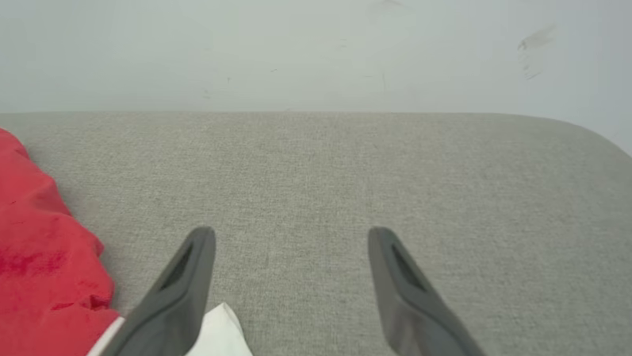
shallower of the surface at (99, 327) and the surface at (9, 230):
The surface at (99, 327)
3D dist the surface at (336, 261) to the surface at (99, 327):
13.5 cm
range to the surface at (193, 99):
62.3 cm
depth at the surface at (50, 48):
57.6 cm
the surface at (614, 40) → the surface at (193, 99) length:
61.5 cm
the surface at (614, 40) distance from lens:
56.5 cm
